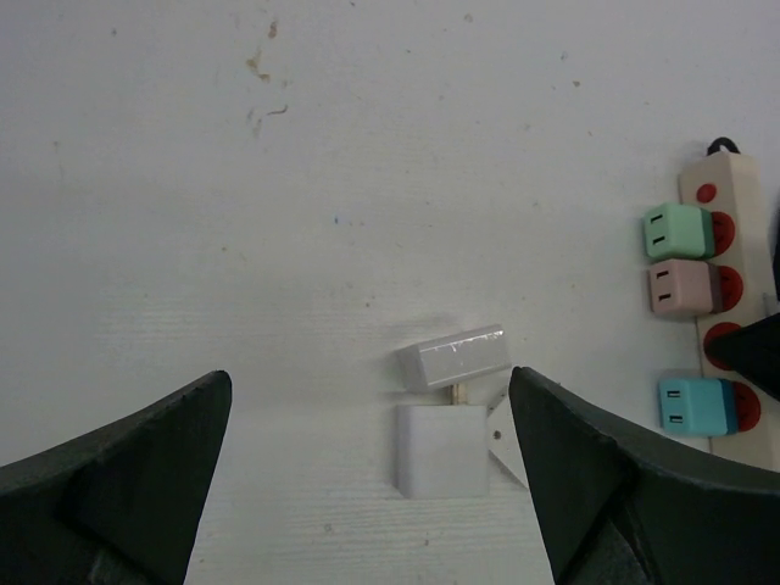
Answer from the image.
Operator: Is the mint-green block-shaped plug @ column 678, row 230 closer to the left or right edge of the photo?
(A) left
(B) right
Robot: (B)
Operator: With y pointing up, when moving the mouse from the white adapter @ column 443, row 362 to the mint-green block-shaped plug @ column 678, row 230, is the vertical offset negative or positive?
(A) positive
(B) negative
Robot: (A)
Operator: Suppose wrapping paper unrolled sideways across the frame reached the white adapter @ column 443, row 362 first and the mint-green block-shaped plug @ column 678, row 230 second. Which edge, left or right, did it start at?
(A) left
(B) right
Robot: (A)
